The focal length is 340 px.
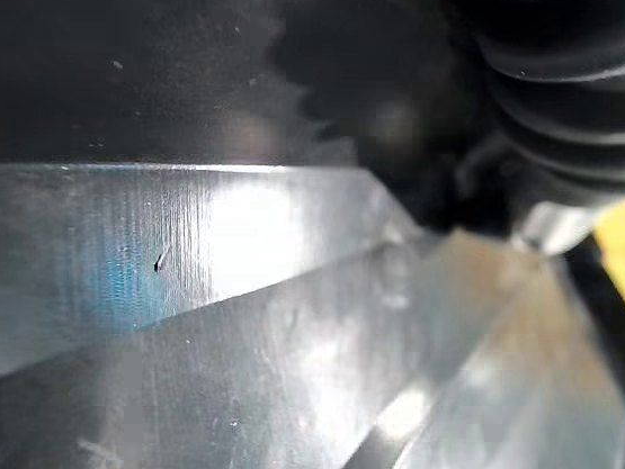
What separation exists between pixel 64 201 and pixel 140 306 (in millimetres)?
21

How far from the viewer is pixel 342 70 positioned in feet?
0.237

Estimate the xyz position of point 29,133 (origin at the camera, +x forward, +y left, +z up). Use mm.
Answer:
(54, 42, 15)

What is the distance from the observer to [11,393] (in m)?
0.053

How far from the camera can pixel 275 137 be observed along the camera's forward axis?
7.7 cm

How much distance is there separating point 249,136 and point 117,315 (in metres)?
0.043

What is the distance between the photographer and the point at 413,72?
7.5 centimetres

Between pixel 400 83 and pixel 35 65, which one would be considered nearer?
pixel 35 65

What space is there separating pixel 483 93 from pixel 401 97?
20 millimetres

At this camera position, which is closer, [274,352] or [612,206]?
[612,206]

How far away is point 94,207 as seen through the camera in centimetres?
6.0

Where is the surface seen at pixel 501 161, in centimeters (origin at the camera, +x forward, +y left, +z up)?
(8.7, -4.9, 1.9)

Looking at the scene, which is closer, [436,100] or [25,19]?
[25,19]

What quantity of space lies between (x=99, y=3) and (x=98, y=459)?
70mm

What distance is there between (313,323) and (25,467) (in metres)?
0.058

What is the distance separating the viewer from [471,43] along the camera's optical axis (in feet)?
0.229

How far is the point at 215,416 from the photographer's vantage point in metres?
0.069

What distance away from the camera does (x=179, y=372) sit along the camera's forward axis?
0.067 meters

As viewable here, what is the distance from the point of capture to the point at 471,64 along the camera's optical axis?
75 mm

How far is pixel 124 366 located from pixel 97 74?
0.159ft

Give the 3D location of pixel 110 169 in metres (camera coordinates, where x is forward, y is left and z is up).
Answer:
(0.062, 0.035, 0.011)
